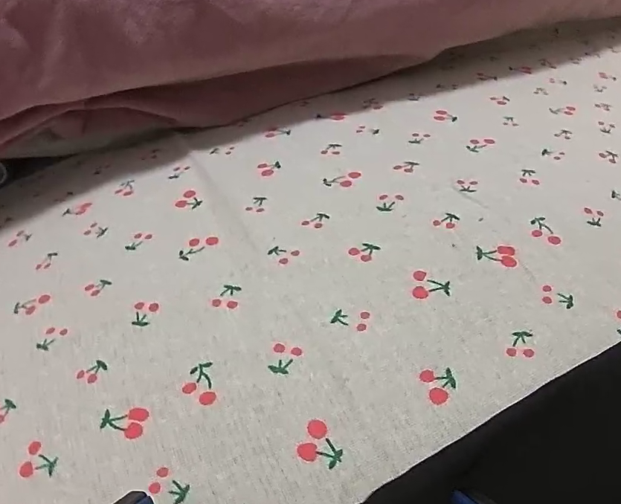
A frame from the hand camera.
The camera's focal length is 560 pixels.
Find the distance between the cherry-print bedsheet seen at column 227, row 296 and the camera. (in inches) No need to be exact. 9 inches
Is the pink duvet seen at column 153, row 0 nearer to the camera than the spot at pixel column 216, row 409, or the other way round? the spot at pixel column 216, row 409
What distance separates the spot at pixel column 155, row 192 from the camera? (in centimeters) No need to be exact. 29 centimeters
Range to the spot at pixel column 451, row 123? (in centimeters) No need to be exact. 31 centimeters
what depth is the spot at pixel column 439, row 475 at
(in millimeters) 135 millimeters
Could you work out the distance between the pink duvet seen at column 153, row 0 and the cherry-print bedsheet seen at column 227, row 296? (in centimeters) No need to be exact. 17 centimeters
